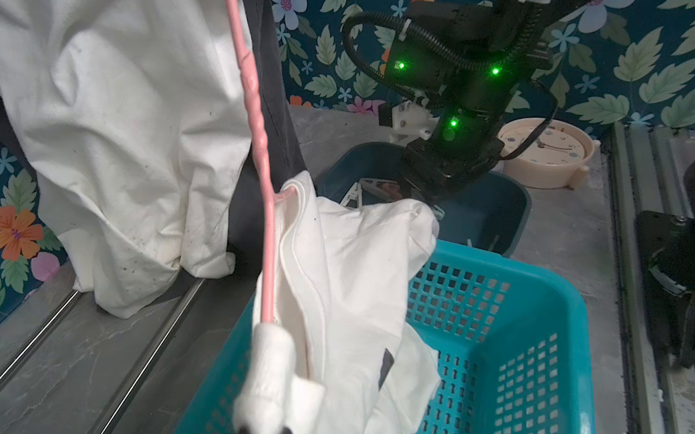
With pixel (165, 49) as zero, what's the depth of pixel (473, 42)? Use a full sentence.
Along the depth axis, pixel (473, 42) lies beyond pixel (165, 49) by 9.9 cm.
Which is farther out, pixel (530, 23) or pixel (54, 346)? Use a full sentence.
In this photo, of pixel (530, 23) and pixel (54, 346), the more distant one is pixel (54, 346).
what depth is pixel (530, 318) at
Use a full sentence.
The estimated depth of pixel (530, 318) from the camera is 35.8 cm.
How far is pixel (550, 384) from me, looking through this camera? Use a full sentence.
Measured from the camera, pixel (550, 384) is 30.3 cm away.
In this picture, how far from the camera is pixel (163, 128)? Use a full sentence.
From the lens, pixel (163, 128) is about 29.5 cm away.
